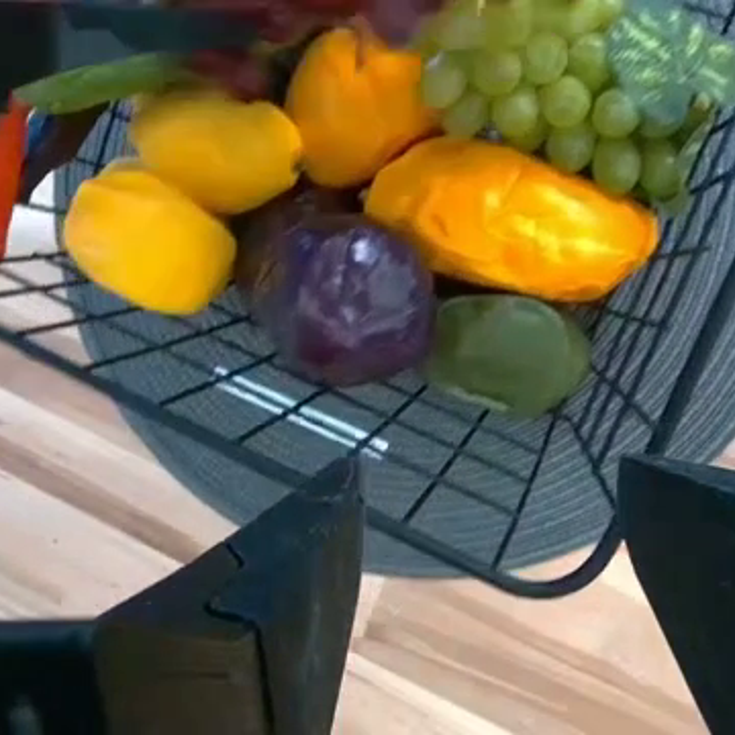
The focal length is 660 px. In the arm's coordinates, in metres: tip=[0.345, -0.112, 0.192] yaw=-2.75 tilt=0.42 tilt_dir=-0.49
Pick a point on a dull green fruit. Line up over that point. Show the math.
Dull green fruit: pixel (507, 352)
Where the gripper would land: (570, 399)
Gap right in the picture ~ -0.024 m
Gap up in the picture ~ 0.020 m
Picture right, in the arm's axes = (cos(yaw), sin(yaw)) = (cos(-2.75), sin(-2.75)) = (-0.924, -0.382)
Picture up, in the arm's axes = (-sin(yaw), cos(yaw)) = (0.382, -0.924)
Move = gap right * picture right + gap up * picture up = -0.024 * (-0.924, -0.382) + 0.020 * (0.382, -0.924) = (0.030, -0.009) m
New position = tip + move = (0.345, -0.112) + (0.030, -0.009) = (0.375, -0.121) m
Length of the move = sqrt(0.030**2 + (-0.009)**2) = 0.031 m
Lined up before moving (within 0.02 m)? 0.031 >= 0.02, so no
